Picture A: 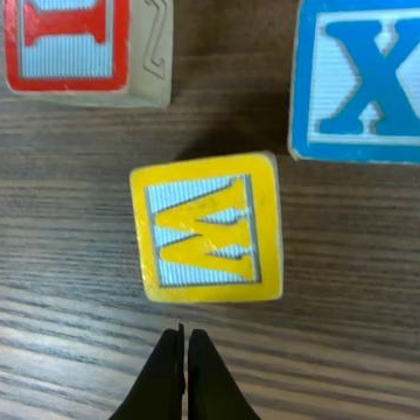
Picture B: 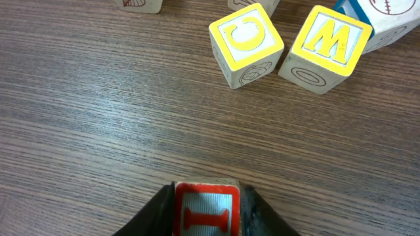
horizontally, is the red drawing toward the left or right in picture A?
Left.

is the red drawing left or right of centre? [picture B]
Right.

